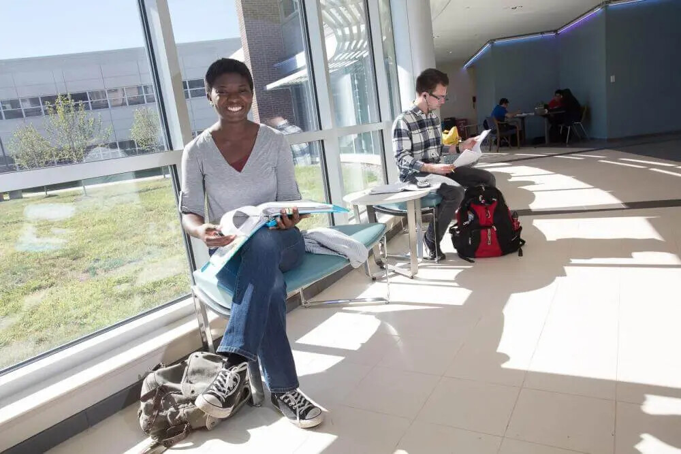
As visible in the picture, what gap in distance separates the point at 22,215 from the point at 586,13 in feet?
39.3

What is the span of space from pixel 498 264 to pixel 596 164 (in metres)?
4.89

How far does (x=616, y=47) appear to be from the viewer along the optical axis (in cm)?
995

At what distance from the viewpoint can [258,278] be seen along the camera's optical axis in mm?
1711

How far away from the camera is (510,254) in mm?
3455

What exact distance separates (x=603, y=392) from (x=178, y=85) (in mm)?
2274

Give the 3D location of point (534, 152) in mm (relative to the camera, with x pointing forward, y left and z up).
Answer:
(10352, -4251, 1638)

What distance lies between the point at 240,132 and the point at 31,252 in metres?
0.97

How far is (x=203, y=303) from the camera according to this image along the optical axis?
2176 millimetres

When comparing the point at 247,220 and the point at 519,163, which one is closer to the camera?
the point at 247,220

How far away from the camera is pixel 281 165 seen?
2137 millimetres

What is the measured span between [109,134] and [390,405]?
5.68ft

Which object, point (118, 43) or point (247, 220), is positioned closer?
point (247, 220)

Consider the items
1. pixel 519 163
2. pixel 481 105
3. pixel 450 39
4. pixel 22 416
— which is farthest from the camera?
pixel 481 105

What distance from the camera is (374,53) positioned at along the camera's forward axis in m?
4.73

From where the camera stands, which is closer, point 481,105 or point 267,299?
point 267,299

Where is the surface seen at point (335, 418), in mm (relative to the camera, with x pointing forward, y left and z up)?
(1764, 19, -713)

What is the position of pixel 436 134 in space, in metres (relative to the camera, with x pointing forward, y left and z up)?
(3.50, -0.71, 0.69)

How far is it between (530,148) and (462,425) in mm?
11099

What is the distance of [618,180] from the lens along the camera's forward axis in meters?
5.62

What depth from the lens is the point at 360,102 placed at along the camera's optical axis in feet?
14.8

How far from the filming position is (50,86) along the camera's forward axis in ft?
6.64

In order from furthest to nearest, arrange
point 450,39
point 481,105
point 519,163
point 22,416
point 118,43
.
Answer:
1. point 481,105
2. point 450,39
3. point 519,163
4. point 118,43
5. point 22,416
